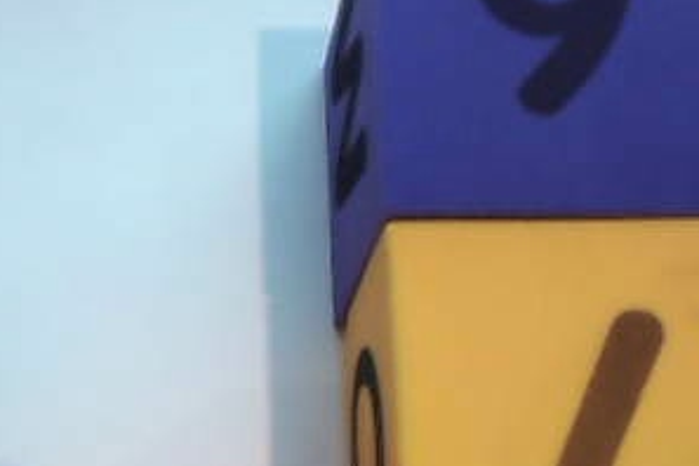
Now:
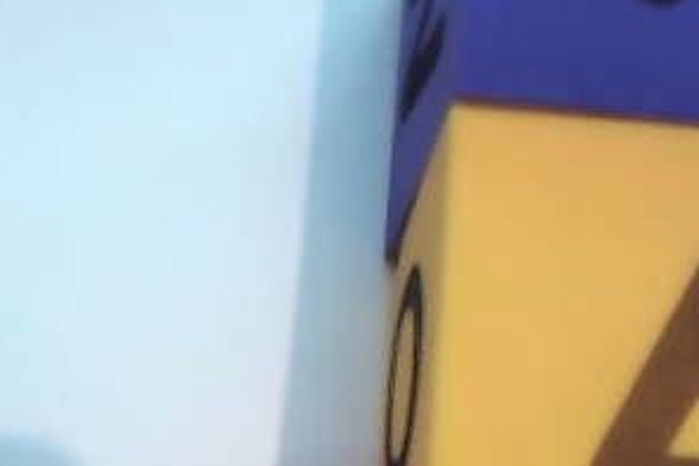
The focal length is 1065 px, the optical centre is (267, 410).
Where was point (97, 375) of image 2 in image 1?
[59, 356]
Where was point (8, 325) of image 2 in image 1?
out of view
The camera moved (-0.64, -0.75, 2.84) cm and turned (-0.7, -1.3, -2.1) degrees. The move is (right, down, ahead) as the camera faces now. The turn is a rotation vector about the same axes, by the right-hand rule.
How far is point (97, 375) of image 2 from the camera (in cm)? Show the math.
Match in image 1: (59, 356)
Lens distortion: small
Corrected for the turn = (59, 356) rotated by (0.7, 1.3, 2.1) degrees = (86, 336)
Shift in y = 336 - 375 = -39 px
Pixels from centre = 336 - 410 = -74 px
Depth = (focal length * move down - pixels from centre * move ahead) / shift = (1065 * (-0.75) - (-74) * 2.84) / (-39) = (-798.75 - (-210.16)) / (-39) = -588.59 / (-39) = 15.1 cm
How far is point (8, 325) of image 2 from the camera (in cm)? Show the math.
Match in image 1: out of view, so can't triangulate
Depth: about 15.4 cm
